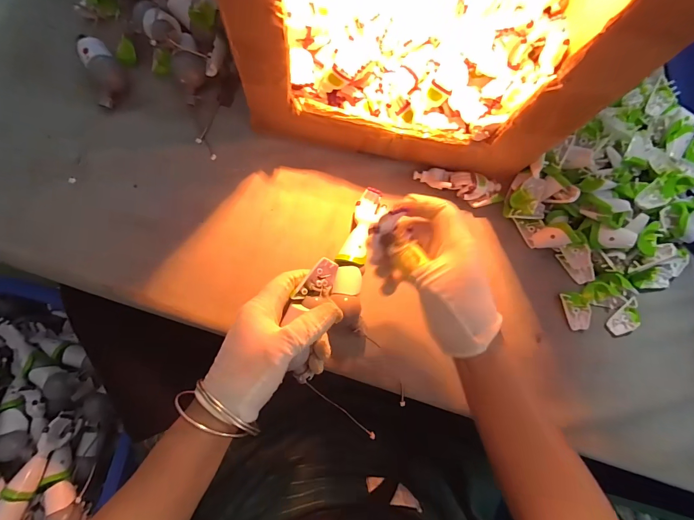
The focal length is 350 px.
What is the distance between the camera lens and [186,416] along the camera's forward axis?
0.265 m

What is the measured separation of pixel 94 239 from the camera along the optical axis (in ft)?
1.221

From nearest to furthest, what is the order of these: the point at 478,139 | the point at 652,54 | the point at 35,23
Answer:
the point at 652,54 < the point at 478,139 < the point at 35,23

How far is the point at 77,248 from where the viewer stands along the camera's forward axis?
36.7 centimetres

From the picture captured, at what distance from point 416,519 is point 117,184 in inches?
18.80

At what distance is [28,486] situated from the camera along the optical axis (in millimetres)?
430

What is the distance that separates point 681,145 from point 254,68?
46.7 centimetres

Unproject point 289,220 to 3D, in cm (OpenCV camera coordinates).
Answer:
(-6.6, -4.6, 40.2)

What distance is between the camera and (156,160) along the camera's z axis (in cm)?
39.6

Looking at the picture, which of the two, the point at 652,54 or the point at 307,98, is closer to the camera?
the point at 652,54

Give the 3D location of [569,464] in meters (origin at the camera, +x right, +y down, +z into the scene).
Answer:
(0.184, 0.169, 0.290)

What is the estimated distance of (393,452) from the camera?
1.319ft

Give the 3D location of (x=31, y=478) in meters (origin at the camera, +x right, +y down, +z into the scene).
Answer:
(-0.390, 0.270, 0.435)

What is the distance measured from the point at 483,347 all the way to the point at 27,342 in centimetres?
61.7

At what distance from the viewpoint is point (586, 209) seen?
0.394 metres

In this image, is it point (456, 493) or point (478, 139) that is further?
point (456, 493)

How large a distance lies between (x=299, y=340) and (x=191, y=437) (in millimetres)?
106

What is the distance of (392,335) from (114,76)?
0.428m

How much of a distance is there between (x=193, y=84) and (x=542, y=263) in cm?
45.2

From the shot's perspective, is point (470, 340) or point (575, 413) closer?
point (470, 340)

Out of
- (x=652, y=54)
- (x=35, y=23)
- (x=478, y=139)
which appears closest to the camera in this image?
(x=652, y=54)

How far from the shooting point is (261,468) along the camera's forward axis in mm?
391

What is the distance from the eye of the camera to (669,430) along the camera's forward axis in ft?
1.310
